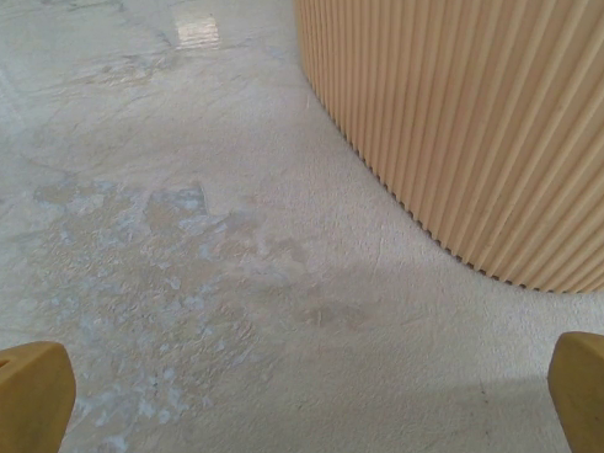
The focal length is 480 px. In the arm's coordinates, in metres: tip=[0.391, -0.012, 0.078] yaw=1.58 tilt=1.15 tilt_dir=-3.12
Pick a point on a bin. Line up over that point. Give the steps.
Bin: at (504, 75)
Going straight down, the gripper lands at: (313, 433)
Gap right in the picture ≈ 0.047 m
Gap up in the picture ≈ 0.056 m
Picture right, in the arm's axes = (cos(yaw), sin(yaw)) = (cos(1.58), sin(1.58)) = (-0.009, 1.000)
Picture up, in the arm's axes = (-sin(yaw), cos(yaw)) = (-1.000, -0.009)
Move = gap right × picture right + gap up × picture up = 0.047 × (-0.009, 1.000) + 0.056 × (-1.000, -0.009) = (-0.056, 0.046) m
Goal = tip + move = (0.391, -0.012) + (-0.056, 0.046) = (0.335, 0.034) m
Distance to move = √((-0.056)² + 0.046²) = 0.072 m
Lined up before moving (within 0.02 m)? 0.072 ≥ 0.02, so no
